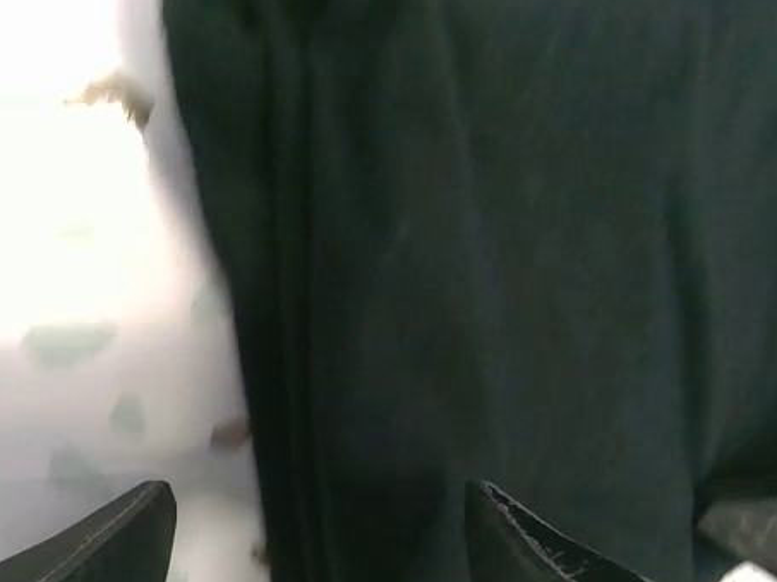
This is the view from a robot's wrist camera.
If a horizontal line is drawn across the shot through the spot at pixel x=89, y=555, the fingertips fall above it.
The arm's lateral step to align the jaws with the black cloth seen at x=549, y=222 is 5.9 centimeters to the right.
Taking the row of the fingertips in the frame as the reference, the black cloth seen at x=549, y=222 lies above it.
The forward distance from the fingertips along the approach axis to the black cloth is 6.4 centimeters.
